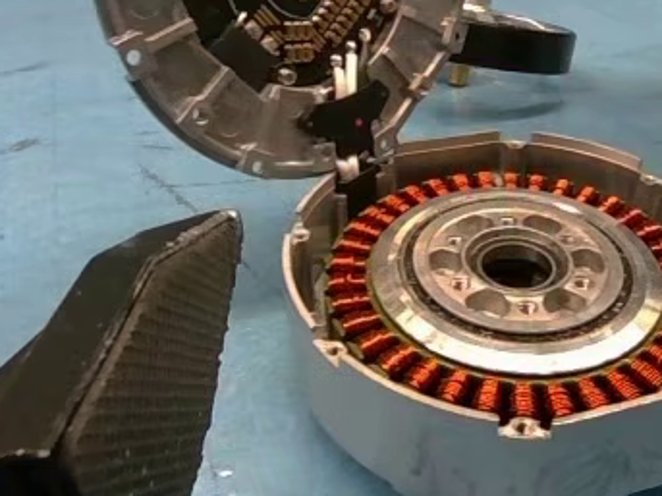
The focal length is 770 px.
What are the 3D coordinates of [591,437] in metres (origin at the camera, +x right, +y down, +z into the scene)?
(0.042, 0.031, 0.121)

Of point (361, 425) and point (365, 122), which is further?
point (365, 122)

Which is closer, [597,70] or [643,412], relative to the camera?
[643,412]

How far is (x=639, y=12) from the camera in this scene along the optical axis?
0.339m

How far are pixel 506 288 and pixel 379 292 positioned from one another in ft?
0.083

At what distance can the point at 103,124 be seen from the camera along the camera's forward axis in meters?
0.264

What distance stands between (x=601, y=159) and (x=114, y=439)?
5.54 inches

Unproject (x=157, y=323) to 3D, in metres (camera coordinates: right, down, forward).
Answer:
(-0.017, 0.007, 0.081)

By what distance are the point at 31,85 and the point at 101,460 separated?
24.8cm

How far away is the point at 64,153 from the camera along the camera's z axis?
24.9 cm

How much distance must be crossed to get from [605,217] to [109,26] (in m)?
0.111

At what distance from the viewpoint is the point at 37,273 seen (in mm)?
204

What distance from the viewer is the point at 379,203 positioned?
0.590 feet

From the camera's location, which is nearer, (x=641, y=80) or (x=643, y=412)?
(x=643, y=412)

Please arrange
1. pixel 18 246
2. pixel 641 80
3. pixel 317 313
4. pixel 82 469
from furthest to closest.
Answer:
pixel 641 80, pixel 18 246, pixel 317 313, pixel 82 469

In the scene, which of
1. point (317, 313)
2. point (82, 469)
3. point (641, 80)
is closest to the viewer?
point (82, 469)

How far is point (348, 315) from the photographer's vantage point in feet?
0.494

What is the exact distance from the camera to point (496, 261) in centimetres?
16.5

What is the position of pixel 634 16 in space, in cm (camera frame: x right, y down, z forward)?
(14.2, -10.9, 33.4)

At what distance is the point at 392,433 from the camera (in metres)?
0.132

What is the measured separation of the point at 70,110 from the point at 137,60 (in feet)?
0.452

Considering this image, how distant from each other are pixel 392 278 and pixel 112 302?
0.085 m

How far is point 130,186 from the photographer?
234 mm
